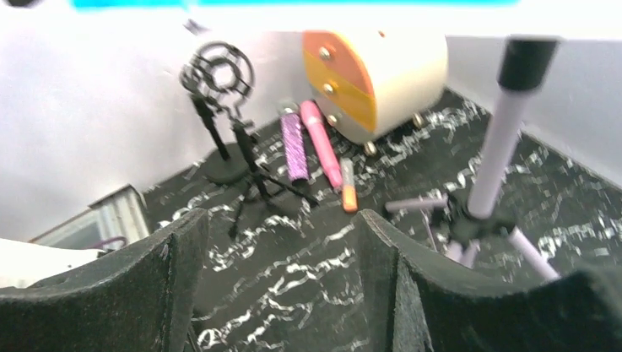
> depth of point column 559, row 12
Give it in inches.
5 inches
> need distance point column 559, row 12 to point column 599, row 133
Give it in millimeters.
629 millimeters
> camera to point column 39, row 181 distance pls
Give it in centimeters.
68 centimeters
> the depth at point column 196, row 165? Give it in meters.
0.81 meters
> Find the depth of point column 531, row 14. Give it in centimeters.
13 centimeters
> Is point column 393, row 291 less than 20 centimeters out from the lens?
yes
